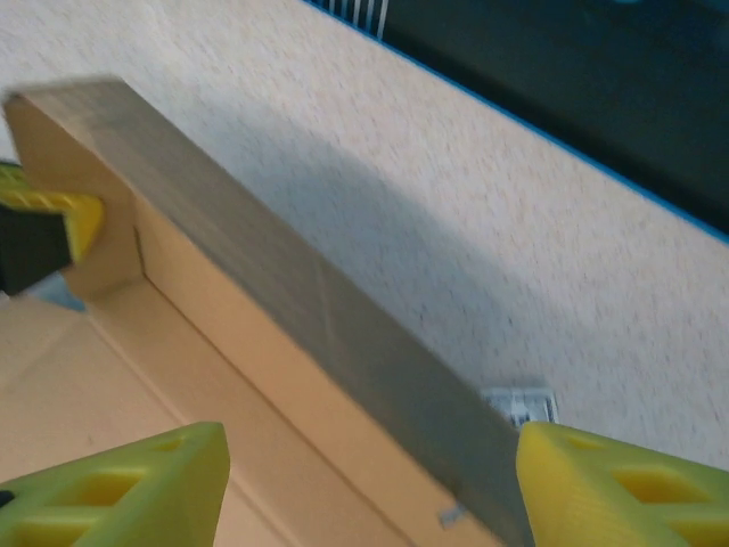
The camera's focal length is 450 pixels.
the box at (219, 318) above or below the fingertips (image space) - above
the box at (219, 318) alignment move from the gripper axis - left by 4 inches and down by 3 inches
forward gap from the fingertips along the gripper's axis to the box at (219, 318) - 7 inches
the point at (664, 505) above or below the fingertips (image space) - below
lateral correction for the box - left
